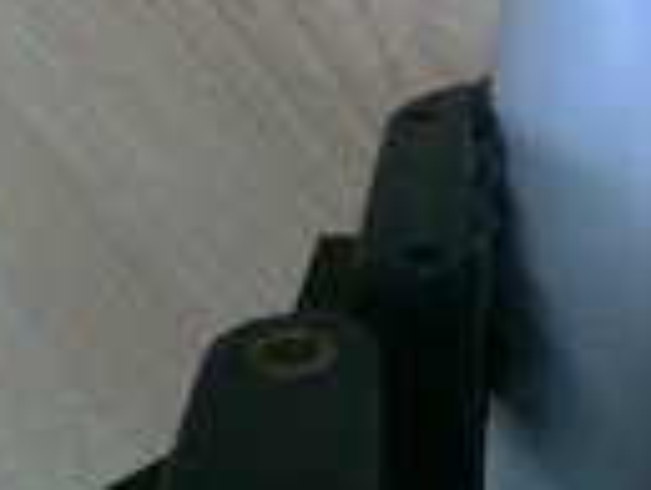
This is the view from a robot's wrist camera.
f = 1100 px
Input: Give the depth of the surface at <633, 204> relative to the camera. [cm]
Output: 8.5 cm
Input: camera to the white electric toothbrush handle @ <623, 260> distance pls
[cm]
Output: 8.5 cm
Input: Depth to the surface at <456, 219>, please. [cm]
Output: 7.8 cm
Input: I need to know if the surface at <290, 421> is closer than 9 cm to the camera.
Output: yep
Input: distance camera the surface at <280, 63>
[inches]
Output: 5.0 in
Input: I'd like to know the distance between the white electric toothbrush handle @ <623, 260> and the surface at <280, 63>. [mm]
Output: 55 mm
